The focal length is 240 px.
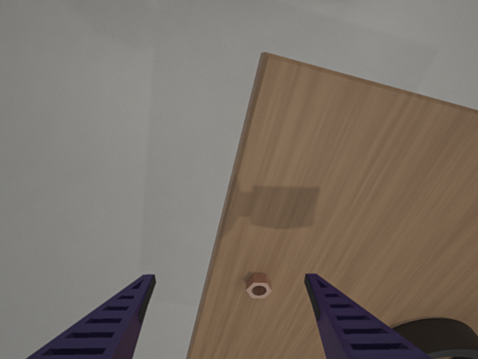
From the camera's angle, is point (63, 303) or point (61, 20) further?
point (63, 303)

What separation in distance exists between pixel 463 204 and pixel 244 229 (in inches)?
5.36

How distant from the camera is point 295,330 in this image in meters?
0.206

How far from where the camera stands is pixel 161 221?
121.6 cm

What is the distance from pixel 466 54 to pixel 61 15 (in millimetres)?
1433

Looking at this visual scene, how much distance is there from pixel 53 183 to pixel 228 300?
1261 mm

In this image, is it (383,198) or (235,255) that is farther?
(235,255)

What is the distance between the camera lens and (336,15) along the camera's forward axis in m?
0.819

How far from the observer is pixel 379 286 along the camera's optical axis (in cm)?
18.1

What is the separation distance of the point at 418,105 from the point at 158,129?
99.3cm

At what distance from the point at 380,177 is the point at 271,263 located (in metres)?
0.090

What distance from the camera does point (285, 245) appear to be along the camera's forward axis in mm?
163

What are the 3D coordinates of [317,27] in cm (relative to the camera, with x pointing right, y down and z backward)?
(27.1, -52.9, -83.5)

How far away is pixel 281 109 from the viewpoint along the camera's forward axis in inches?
4.80

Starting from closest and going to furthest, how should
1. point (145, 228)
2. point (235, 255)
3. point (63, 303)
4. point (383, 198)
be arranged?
point (383, 198) < point (235, 255) < point (145, 228) < point (63, 303)

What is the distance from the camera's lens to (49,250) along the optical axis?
51.58 inches

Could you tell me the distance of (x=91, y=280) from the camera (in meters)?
1.412

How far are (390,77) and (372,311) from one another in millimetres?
982

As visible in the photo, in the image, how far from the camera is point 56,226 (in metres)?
1.234

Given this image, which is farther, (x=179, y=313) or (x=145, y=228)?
(x=179, y=313)

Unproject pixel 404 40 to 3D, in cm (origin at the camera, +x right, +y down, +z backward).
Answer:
(58.8, -49.4, -85.1)

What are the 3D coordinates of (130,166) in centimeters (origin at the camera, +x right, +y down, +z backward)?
(-48.6, -5.5, -108.1)

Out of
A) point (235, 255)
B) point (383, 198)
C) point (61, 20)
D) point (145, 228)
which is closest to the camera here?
point (383, 198)
